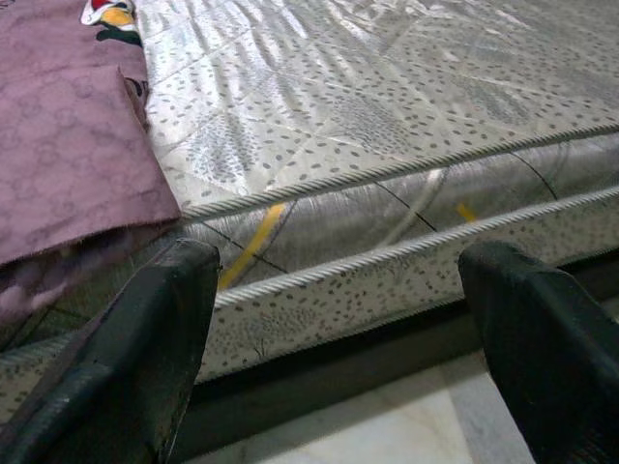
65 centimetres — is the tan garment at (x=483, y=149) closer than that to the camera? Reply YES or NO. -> No tan garment in view.
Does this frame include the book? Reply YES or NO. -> NO.
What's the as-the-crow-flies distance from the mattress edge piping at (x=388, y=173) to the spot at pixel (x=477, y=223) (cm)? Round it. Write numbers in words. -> Eleven centimetres.
